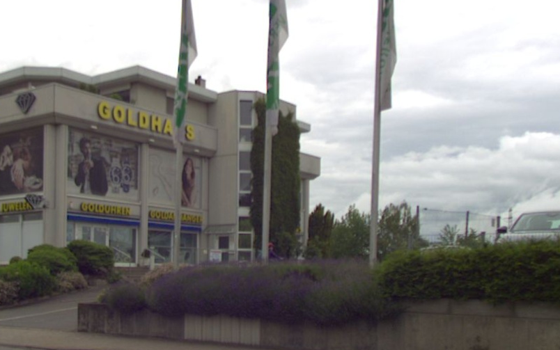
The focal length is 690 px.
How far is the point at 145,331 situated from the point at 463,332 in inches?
278

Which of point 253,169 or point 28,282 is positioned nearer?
point 28,282

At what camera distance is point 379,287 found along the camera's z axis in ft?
41.4

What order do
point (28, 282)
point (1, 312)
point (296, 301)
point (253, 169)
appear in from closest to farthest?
point (296, 301)
point (1, 312)
point (28, 282)
point (253, 169)

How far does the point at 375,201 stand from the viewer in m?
14.0

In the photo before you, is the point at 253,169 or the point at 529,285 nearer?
the point at 529,285

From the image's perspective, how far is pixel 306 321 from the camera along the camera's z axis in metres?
13.2

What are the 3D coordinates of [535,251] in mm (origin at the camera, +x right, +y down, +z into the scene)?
(3882, 1184, 11417)

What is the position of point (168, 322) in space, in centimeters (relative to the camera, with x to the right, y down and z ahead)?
(-244, 314, 1497)

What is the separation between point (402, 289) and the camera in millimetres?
12337

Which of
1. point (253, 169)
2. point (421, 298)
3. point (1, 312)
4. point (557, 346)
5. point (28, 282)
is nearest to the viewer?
point (557, 346)

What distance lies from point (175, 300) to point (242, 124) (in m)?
34.4

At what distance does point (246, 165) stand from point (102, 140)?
13645 mm

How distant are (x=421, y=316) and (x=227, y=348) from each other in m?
3.84

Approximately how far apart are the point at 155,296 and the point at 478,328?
669 centimetres

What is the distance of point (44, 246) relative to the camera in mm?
29337

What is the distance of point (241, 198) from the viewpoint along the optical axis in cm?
4783

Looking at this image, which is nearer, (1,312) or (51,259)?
(1,312)

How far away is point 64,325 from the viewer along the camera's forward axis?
1816cm

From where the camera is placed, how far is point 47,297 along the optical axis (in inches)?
1009

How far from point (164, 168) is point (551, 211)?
29288mm

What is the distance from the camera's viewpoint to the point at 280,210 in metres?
45.5

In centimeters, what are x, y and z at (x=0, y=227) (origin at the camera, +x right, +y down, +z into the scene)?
(-1519, 269, 3605)
